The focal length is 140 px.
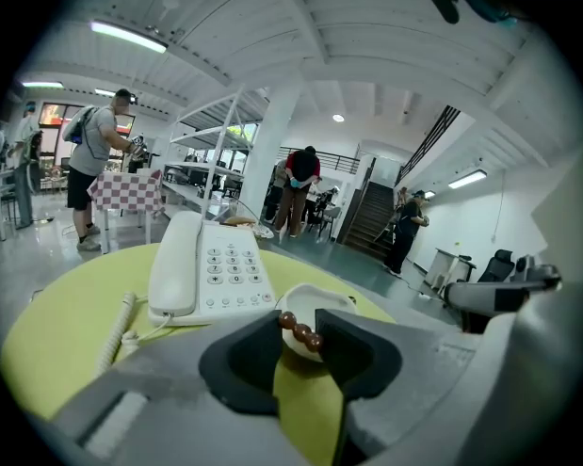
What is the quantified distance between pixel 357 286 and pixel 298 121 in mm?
7268

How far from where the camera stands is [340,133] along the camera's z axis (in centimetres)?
511.2

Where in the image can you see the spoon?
(299, 330)

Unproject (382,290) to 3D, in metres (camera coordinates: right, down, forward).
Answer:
(1.082, 0.679, 1.443)

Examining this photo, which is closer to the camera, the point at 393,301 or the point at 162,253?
the point at 162,253

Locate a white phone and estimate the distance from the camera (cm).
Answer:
(210, 267), 17.2 cm

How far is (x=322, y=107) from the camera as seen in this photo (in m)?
4.87

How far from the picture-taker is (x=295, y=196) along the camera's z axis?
231.1cm

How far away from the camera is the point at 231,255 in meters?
0.21

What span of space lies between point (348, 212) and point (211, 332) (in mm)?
3142

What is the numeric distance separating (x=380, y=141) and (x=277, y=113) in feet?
17.29

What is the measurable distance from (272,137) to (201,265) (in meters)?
1.82

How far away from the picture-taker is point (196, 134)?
1.46 metres

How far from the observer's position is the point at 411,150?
159.78 inches

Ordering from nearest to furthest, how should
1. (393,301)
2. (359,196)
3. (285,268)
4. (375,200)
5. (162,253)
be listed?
(162,253), (285,268), (393,301), (359,196), (375,200)

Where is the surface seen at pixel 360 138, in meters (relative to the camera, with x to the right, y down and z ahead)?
(2.775, -3.842, 4.845)

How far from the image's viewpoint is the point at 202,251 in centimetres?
18.8

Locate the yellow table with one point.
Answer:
(65, 323)

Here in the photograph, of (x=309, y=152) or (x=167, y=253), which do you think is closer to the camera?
(x=167, y=253)

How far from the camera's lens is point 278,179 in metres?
2.72

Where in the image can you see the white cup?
(314, 297)
